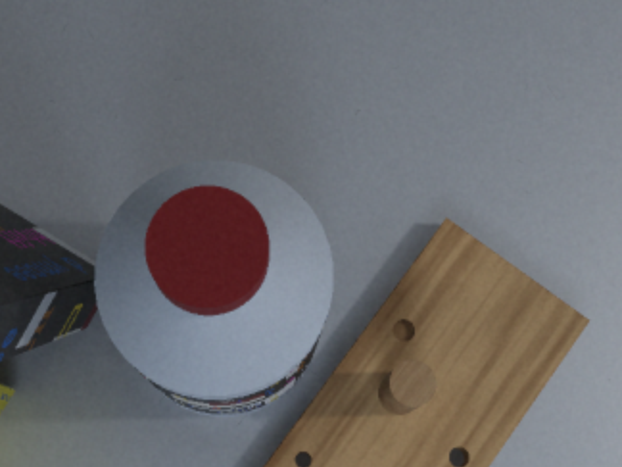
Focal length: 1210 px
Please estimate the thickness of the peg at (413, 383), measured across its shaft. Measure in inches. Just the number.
0.6

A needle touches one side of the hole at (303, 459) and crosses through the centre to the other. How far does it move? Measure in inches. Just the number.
0.2

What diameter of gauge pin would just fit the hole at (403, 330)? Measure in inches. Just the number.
0.3

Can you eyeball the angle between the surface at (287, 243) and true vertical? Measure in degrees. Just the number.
37

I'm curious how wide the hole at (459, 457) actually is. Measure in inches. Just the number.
0.3

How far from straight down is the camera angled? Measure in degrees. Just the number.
12

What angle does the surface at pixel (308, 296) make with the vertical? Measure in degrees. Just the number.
37

